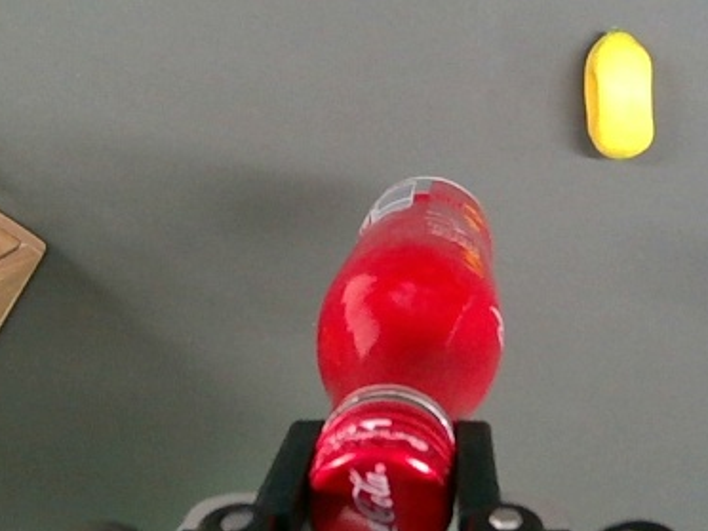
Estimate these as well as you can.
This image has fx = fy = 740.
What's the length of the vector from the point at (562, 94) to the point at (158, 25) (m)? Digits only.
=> 0.29
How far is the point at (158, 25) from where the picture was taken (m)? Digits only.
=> 0.53
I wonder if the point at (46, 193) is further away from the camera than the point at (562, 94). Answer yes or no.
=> Yes
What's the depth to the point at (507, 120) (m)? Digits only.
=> 0.52
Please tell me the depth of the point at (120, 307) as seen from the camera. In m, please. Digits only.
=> 0.62
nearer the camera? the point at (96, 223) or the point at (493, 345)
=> point at (493, 345)
